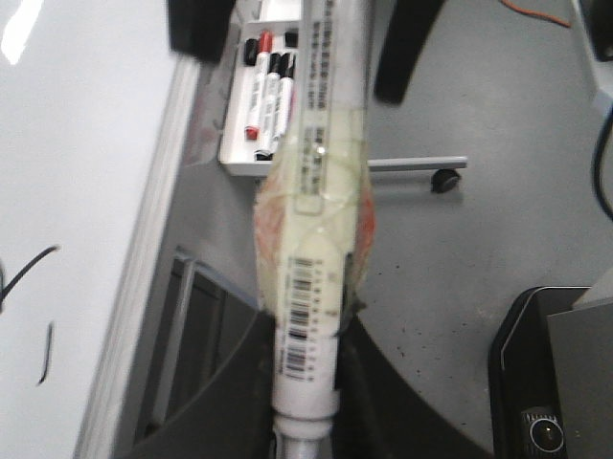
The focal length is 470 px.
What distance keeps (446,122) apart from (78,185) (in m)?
1.116

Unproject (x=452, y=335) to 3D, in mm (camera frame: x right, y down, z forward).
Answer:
(309, 266, 1011)

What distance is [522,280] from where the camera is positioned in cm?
103.1

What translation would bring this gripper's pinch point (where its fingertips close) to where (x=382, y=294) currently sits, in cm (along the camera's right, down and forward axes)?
(17.4, 16.0, 97.3)

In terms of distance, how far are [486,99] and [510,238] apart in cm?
39.6

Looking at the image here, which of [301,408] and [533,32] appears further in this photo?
[533,32]

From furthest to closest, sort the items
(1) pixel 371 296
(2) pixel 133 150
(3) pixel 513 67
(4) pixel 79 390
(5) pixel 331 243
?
(3) pixel 513 67 > (1) pixel 371 296 > (2) pixel 133 150 > (4) pixel 79 390 > (5) pixel 331 243

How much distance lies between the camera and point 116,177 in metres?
0.291

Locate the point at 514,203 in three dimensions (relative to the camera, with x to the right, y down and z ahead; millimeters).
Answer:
(487, -17, 1115)

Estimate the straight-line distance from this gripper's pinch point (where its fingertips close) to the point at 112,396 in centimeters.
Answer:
18.5

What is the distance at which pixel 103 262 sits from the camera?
27.4 cm

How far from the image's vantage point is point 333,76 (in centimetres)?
8.9

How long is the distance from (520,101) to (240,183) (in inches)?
38.36

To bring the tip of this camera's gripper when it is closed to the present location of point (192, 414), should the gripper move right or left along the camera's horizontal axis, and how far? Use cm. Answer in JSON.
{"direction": "left", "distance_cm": 1.7}

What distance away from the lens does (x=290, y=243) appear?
0.090 m

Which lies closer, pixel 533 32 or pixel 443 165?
pixel 443 165

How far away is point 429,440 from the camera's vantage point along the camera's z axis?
6.6 centimetres

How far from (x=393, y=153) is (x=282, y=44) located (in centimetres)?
74.2

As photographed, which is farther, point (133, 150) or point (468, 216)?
point (468, 216)

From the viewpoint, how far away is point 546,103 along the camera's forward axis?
1211mm

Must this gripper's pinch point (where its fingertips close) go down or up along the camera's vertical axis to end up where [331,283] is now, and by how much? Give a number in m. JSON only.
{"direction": "up", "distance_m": 0.019}

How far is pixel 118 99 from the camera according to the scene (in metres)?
0.304

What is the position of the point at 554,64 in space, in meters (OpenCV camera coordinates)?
(0.649, -0.385, 1.255)

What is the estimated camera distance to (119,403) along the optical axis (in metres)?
0.255

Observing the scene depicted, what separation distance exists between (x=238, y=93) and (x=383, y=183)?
2.444 ft

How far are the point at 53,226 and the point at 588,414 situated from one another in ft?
2.356

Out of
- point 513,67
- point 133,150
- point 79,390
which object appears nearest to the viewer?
point 79,390
